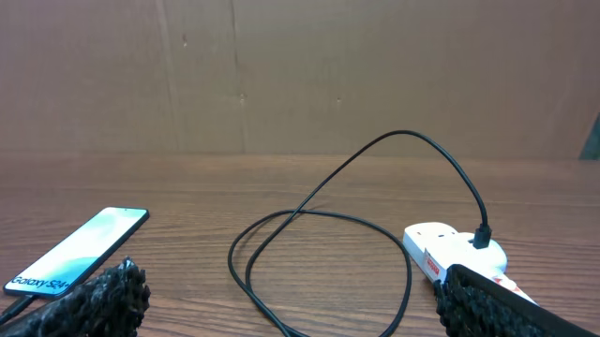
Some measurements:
The gripper's remaining advance to be level with the phone is 18.7 centimeters.
The phone is positioned to the gripper's left.
